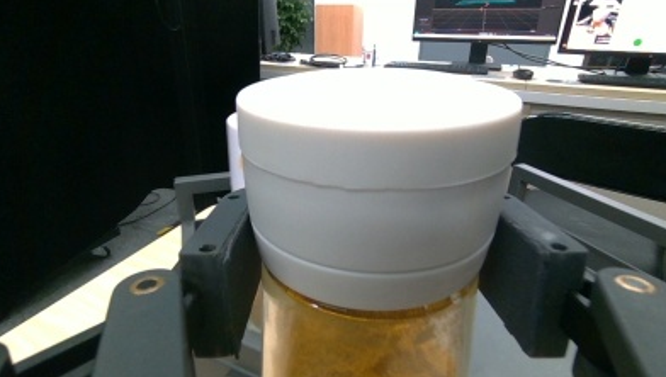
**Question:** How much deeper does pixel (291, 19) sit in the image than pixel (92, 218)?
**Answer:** Roughly 219.7 cm.

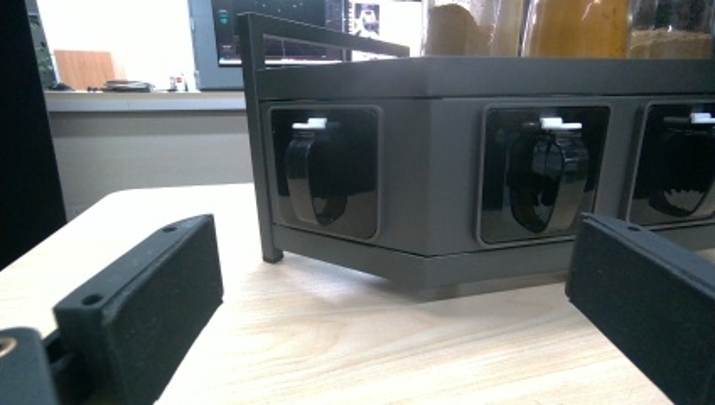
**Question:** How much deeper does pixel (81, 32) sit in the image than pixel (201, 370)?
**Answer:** Roughly 288.8 cm.

